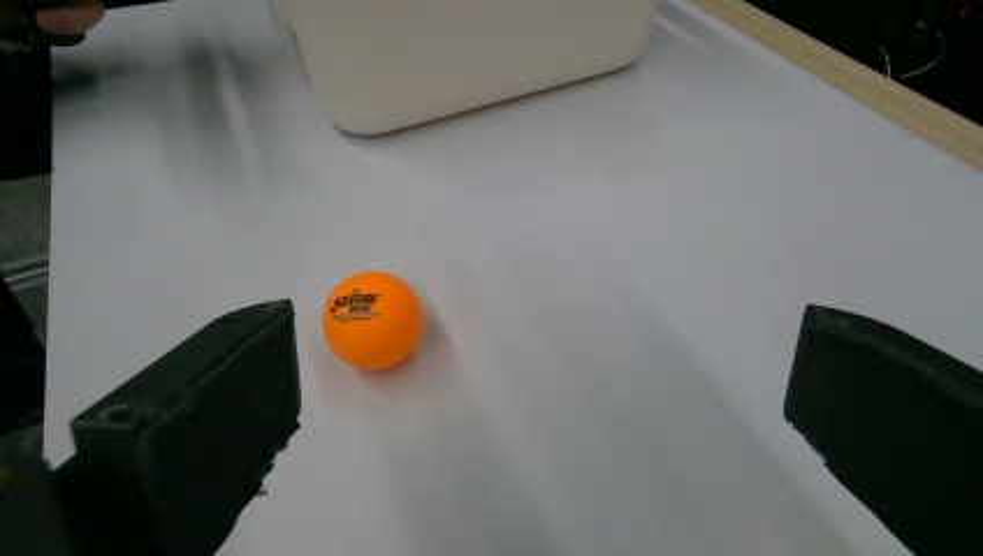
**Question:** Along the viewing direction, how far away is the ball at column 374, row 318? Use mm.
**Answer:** 189 mm

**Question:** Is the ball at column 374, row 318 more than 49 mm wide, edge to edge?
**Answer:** No

